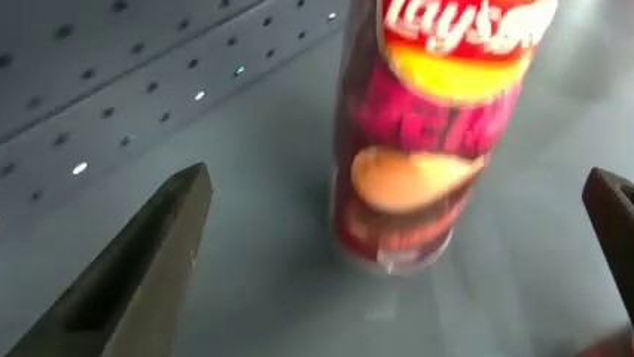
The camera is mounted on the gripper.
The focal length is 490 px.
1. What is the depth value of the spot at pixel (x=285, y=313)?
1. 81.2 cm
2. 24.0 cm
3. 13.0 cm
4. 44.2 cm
2
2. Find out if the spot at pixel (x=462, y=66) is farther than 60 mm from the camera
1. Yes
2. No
1
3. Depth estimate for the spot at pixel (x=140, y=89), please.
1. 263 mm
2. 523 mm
1
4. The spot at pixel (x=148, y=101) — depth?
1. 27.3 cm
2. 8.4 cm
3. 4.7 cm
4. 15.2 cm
1
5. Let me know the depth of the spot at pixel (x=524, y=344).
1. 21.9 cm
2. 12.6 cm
1
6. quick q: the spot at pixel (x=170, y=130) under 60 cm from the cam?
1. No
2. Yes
2
